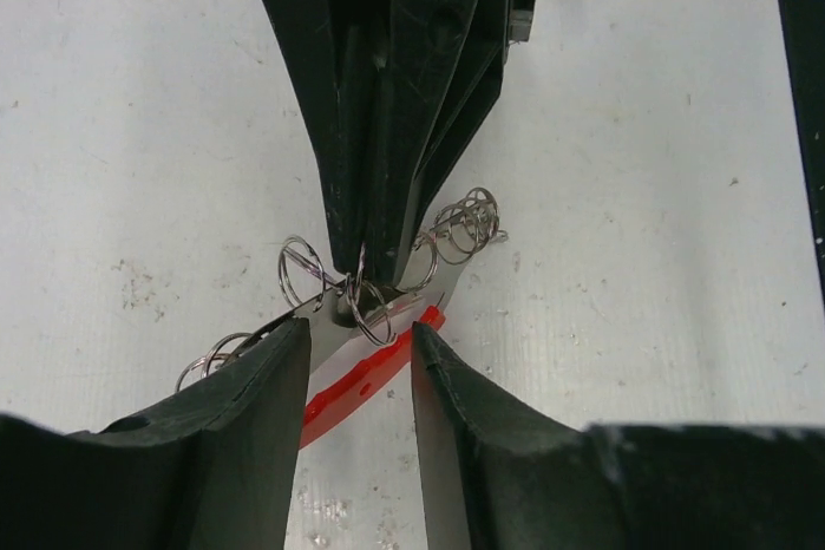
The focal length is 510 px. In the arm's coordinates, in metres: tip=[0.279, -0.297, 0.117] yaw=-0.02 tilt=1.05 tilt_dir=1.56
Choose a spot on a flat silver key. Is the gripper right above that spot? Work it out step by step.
Flat silver key: at (325, 328)
Going straight down, the gripper lands at: (361, 333)
Offset right in the picture ≈ -0.011 m
Offset up in the picture ≈ 0.002 m
Picture right, in the arm's axes = (cos(yaw), sin(yaw)) = (cos(-0.02), sin(-0.02)) = (1.000, -0.020)
Picture up, in the arm's axes = (-sin(yaw), cos(yaw)) = (0.020, 1.000)
Move = offset right × picture right + offset up × picture up = -0.011 × (1.000, -0.020) + 0.002 × (0.020, 1.000) = (-0.011, 0.002) m
New position = tip + move = (0.279, -0.297) + (-0.011, 0.002) = (0.268, -0.295) m
Length of the move = √((-0.011)² + 0.002²) = 0.011 m
Lined up (within 0.02 m)? 0.011 < 0.02, so yes
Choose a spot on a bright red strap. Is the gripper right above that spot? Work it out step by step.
Bright red strap: at (357, 382)
Going straight down, the gripper lands at: (361, 333)
Offset right in the picture ≈ -0.003 m
Offset up in the picture ≈ -0.017 m
Picture right, in the arm's axes = (cos(yaw), sin(yaw)) = (cos(-0.02), sin(-0.02)) = (1.000, -0.020)
Picture up, in the arm's axes = (-sin(yaw), cos(yaw)) = (0.020, 1.000)
Move = offset right × picture right + offset up × picture up = -0.003 × (1.000, -0.020) + (-0.017) × (0.020, 1.000) = (-0.003, -0.017) m
New position = tip + move = (0.279, -0.297) + (-0.003, -0.017) = (0.276, -0.314) m
Length of the move = √((-0.003)² + (-0.017)²) = 0.017 m
Lined up (within 0.02 m)? 0.017 < 0.02, so yes
